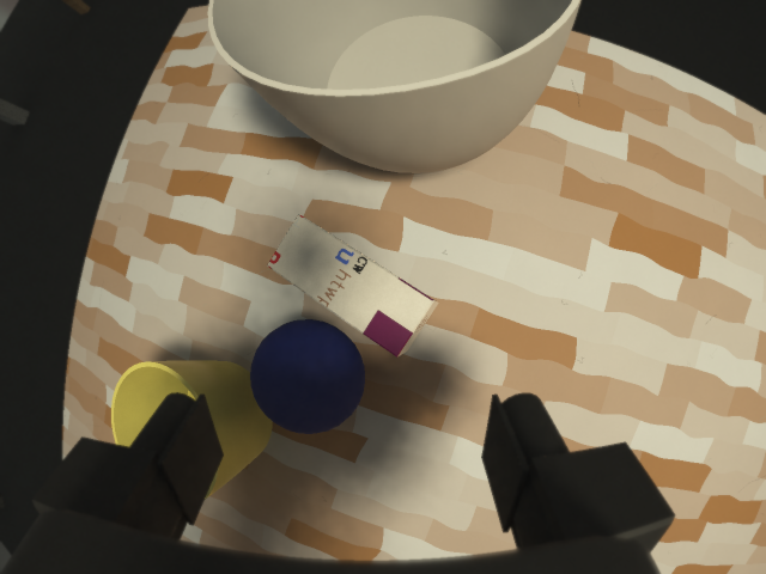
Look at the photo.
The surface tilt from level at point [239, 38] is 89 degrees.
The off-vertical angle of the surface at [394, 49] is 90 degrees.
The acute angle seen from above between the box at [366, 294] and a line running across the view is 33 degrees.
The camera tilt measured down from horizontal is 78 degrees.
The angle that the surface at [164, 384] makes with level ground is 85 degrees.
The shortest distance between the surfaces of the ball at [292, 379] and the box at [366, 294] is 0.6 centimetres.
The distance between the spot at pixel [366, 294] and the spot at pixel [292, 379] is 5.1 centimetres.
